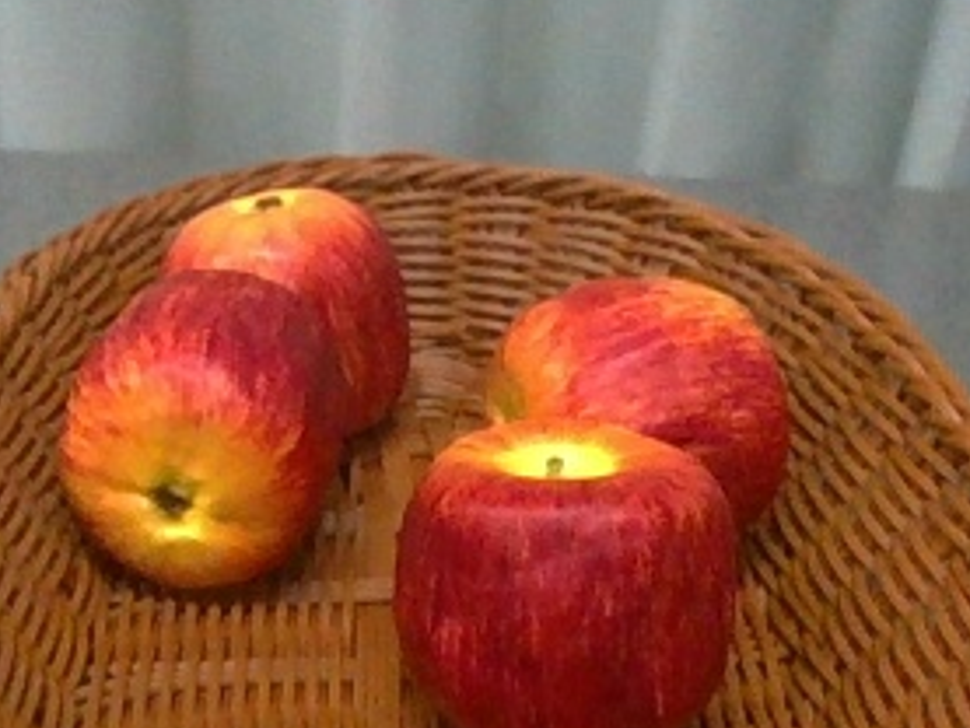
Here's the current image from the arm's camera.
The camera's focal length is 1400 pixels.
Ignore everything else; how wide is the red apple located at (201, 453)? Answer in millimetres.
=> 63 mm
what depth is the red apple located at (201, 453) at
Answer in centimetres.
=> 30.8 cm
